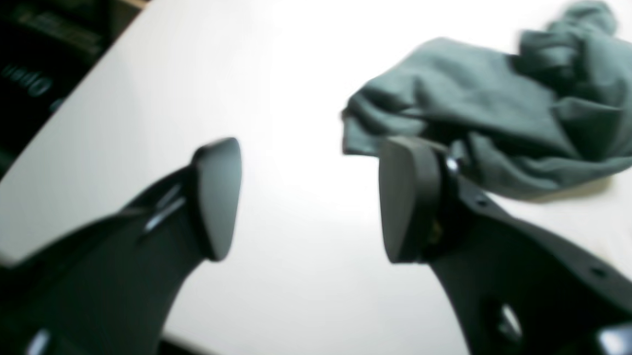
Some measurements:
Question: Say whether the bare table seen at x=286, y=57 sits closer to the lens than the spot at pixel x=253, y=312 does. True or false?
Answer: false

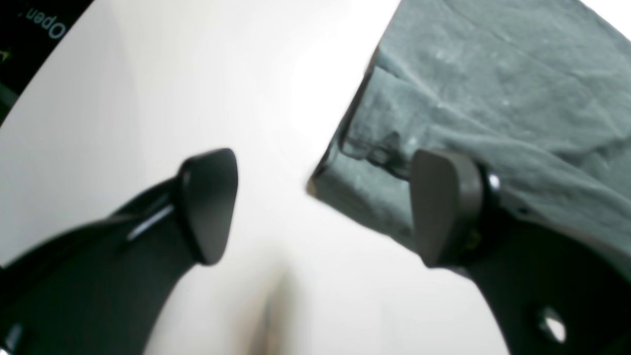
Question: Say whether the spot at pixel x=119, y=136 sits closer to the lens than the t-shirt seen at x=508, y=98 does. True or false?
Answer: true

